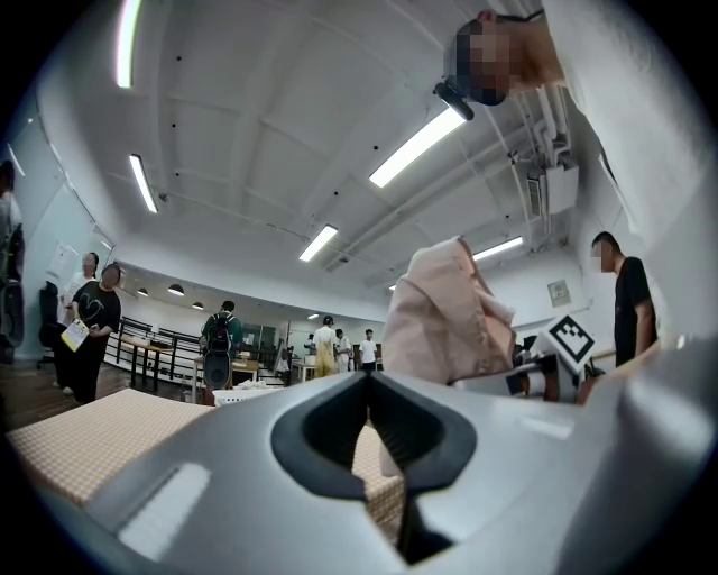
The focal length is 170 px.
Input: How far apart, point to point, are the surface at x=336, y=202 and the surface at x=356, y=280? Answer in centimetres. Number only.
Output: 275.6
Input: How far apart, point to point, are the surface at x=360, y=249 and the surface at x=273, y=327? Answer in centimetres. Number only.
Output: 462.1
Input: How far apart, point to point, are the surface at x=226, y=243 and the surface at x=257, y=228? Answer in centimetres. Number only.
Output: 80.8
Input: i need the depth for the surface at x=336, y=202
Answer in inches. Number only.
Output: 111.4
